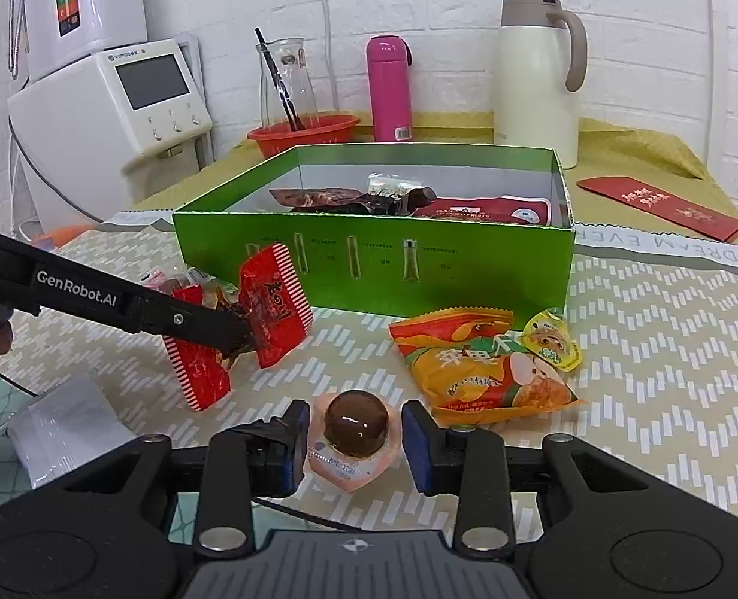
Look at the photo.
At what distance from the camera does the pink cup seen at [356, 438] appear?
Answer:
Roughly 136 mm from the viewpoint.
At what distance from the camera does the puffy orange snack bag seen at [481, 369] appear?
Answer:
Roughly 206 mm from the viewpoint.
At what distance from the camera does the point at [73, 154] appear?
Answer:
Roughly 708 mm from the viewpoint.
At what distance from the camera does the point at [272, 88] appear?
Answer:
Roughly 640 mm from the viewpoint.
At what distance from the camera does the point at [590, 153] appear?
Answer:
Roughly 619 mm from the viewpoint.
